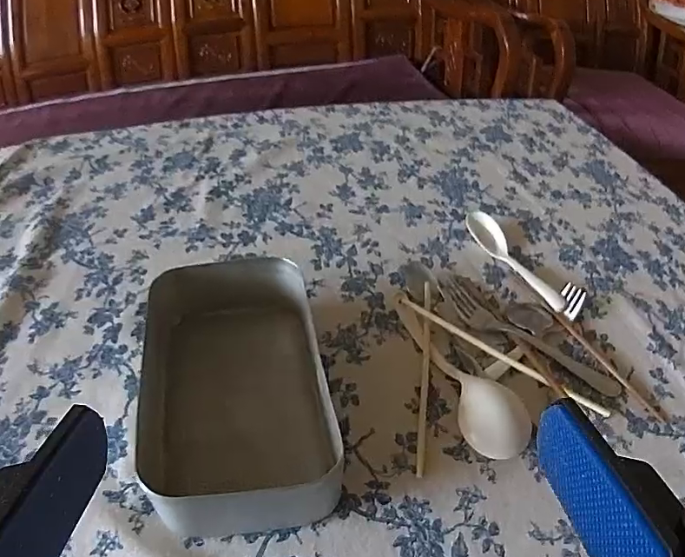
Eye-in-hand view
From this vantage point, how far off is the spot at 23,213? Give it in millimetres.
~588 millimetres
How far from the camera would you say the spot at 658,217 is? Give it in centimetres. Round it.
~59 centimetres
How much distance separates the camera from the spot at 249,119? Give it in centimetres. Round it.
~80 centimetres
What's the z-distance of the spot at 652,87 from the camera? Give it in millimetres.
~1349 millimetres
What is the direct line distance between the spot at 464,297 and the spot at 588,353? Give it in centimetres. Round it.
~12 centimetres
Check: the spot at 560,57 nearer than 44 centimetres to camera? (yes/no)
No
